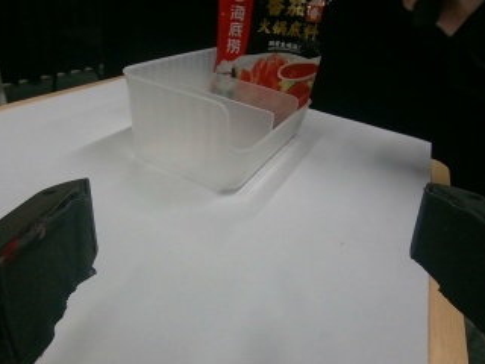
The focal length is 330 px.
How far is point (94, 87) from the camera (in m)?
0.526
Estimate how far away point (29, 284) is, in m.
0.063
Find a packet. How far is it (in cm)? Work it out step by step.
Location: (269, 46)
Edge pixels: (217, 48), (320, 55)
Size in the image = sqrt((320 - 217)^2 + (55 - 48)^2) = 103 px
True size: about 13.5 cm
Distance = focal length * true size / size in the image = 330 * 13.5 / 103 = 43.3 cm
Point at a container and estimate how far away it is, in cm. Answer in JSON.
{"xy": [205, 135], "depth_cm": 29.3}
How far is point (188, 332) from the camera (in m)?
0.200
